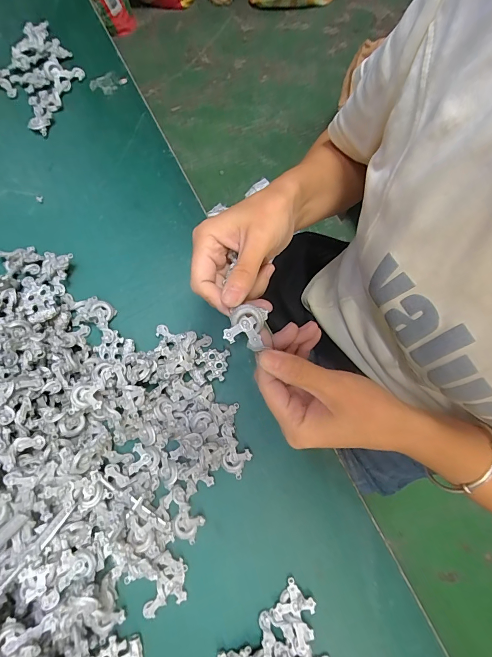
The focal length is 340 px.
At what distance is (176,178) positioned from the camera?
0.395 m

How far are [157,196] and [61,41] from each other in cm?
26.0

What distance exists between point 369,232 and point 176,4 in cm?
185.4

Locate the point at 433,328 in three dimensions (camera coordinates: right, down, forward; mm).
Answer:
(142, 0, 255)

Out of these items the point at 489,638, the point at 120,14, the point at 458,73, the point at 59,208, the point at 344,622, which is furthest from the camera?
the point at 120,14

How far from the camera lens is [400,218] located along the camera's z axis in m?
0.249

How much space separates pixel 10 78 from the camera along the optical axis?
42.7 cm

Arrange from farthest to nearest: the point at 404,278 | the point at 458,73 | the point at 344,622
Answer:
the point at 344,622 → the point at 404,278 → the point at 458,73

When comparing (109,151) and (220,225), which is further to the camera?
(109,151)

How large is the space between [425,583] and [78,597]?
1.027 metres

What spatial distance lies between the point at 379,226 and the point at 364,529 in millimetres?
274

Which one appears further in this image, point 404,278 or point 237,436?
point 237,436

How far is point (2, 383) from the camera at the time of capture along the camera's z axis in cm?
29.1

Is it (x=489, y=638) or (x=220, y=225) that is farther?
(x=489, y=638)

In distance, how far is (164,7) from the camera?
1.484m

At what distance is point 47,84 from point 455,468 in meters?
0.597

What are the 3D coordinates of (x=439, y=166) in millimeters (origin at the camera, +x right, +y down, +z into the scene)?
(126, -106, 220)

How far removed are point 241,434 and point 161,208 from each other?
264 mm

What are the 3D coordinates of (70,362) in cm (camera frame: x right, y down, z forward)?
(-16.3, 3.2, 31.3)

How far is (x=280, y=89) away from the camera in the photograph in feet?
4.445

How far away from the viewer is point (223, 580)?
12.00 inches

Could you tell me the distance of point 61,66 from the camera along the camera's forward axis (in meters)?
0.428

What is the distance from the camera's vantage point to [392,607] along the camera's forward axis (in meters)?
0.303
